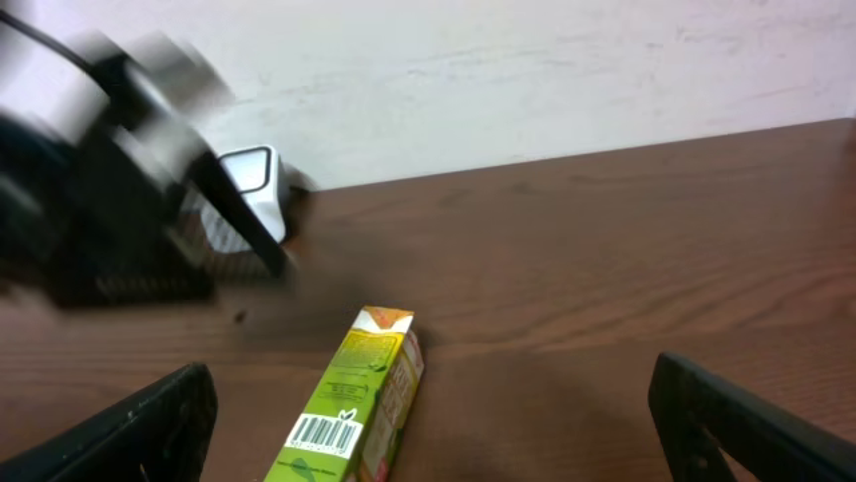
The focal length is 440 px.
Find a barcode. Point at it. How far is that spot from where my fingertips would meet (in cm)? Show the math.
Where the fingertips would meet: at (423, 398), depth ≈ 9.5 cm
Barcode: at (323, 434), depth ≈ 21.8 cm
Ahead = object depth - fingertip depth = 21.8 - 9.5 = 12.3 cm
Right of the fingertips ≈ -5.1 cm
Down from the fingertips ≈ 6.3 cm
Straight-line distance = √(ahead² + right² + down²) = √(12.3² + (-5.1)² + 6.3²) = 14.7 cm
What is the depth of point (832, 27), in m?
0.52
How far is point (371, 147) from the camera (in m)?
0.60
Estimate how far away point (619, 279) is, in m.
0.37
